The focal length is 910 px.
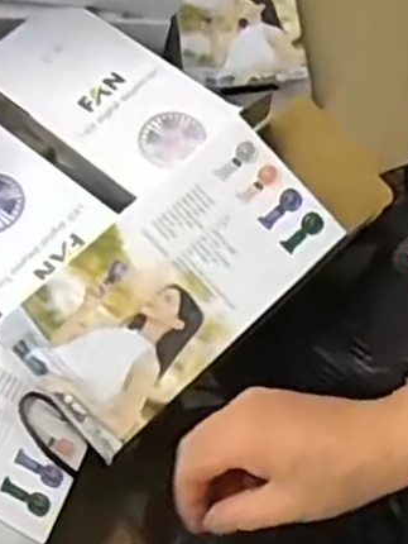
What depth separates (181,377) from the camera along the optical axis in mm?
503

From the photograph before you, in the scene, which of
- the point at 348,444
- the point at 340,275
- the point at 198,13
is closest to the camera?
the point at 348,444

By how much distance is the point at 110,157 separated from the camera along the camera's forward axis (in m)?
0.614

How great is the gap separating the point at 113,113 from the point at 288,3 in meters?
0.204

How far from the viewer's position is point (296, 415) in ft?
1.447

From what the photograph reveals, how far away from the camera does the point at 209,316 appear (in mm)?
512

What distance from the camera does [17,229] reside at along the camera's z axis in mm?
589

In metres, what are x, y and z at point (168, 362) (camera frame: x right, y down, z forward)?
(-0.020, 0.050, 0.505)

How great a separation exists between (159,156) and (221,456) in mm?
241

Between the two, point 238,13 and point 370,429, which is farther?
point 238,13

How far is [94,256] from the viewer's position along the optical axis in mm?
508

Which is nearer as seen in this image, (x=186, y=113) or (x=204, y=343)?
(x=204, y=343)

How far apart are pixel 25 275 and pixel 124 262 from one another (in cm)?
9.3

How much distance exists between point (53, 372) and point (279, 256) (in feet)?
0.472

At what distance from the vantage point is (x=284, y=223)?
53.3 centimetres

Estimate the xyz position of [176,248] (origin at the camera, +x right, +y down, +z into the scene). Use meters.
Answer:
(-0.016, -0.013, 0.517)

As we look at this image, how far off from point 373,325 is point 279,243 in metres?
0.100

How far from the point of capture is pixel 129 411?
0.494 meters

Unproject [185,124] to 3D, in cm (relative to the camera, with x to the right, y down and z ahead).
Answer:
(-1.3, -10.1, 62.7)

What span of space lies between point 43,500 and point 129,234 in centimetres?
15.5

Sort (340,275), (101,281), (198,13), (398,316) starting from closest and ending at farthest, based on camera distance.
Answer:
(101,281) → (398,316) → (340,275) → (198,13)

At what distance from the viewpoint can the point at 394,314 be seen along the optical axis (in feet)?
1.927

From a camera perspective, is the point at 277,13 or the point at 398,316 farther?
the point at 277,13
